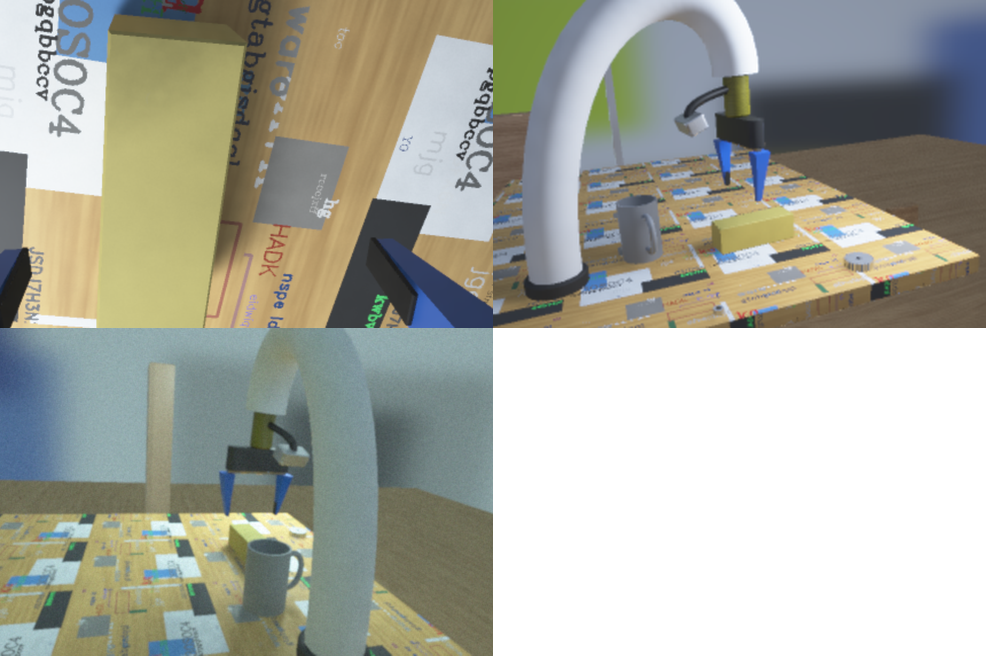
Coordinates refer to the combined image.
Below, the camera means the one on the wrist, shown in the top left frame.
<question>Is the block at (163, 177) within 0.03 metres of the gripper's line of approach?</question>
<answer>yes</answer>
